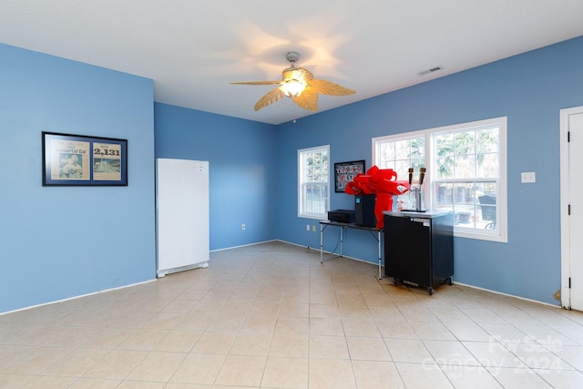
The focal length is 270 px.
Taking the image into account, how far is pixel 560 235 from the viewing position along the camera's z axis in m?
2.70

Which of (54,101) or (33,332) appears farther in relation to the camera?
(54,101)

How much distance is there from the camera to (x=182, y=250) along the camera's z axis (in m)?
4.01

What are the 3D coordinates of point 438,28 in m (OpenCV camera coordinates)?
(1.34, -1.50, 2.45)

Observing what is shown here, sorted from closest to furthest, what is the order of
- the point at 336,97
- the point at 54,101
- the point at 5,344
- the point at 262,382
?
1. the point at 262,382
2. the point at 5,344
3. the point at 54,101
4. the point at 336,97

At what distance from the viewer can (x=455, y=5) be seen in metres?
2.14

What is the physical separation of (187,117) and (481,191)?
184 inches

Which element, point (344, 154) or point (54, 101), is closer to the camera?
point (54, 101)

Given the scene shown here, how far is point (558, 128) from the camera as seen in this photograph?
269 centimetres

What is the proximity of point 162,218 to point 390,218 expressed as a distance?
3.10 meters

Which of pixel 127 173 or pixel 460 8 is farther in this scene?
pixel 127 173

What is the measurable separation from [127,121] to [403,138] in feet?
12.3

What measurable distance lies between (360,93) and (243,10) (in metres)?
2.42

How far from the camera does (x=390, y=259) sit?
3.43 meters

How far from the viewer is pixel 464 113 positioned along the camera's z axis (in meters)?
3.31

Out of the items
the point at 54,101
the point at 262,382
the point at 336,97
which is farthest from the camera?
the point at 336,97

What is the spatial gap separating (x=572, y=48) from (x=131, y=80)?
190 inches

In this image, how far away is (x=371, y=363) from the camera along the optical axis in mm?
1882

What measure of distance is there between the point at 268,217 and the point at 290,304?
3.34 metres

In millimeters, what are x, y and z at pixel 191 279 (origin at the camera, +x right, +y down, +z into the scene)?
(-1372, 1166, 3707)

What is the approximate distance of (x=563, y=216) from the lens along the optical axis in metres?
2.68

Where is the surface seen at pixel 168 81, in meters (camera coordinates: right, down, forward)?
(-1.67, -1.53, 3.64)

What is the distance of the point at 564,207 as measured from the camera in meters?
2.67
